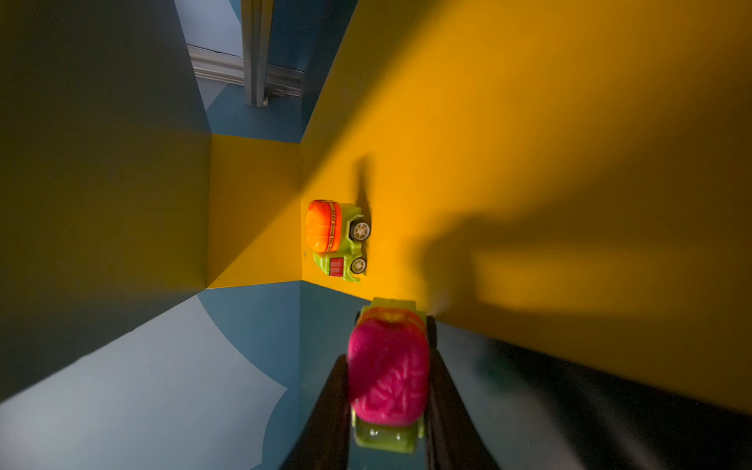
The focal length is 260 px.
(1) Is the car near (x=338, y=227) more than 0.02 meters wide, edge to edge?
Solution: Yes.
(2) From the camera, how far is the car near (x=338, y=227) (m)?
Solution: 0.158
